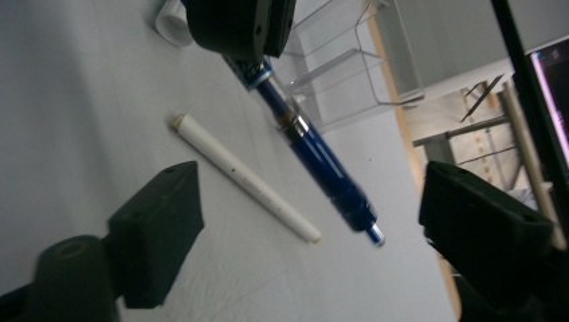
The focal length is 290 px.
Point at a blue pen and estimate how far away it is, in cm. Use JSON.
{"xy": [255, 74], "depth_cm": 9.5}
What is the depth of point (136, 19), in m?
0.181
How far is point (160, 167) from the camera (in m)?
0.171
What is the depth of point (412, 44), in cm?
164.6
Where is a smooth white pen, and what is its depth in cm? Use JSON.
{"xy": [188, 128], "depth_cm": 17.9}
